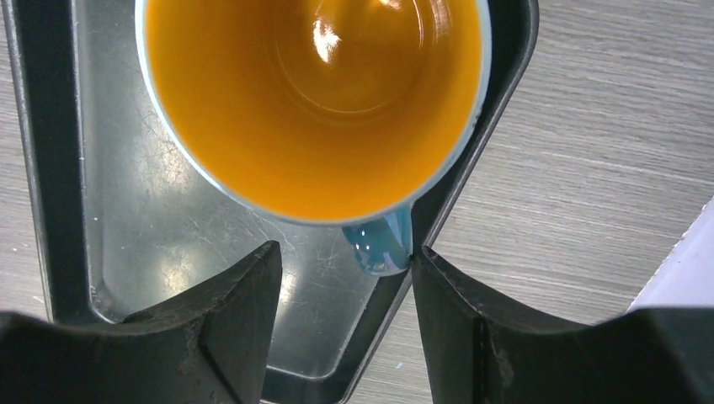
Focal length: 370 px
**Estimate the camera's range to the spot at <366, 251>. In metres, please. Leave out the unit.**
0.132

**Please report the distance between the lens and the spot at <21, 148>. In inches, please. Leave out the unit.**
9.2

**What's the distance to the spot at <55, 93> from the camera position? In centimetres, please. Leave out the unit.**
20.1

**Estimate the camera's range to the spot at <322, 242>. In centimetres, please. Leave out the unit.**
25.0

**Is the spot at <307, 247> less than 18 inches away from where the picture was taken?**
Yes.

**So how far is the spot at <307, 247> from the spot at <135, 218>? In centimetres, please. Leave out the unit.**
12.2

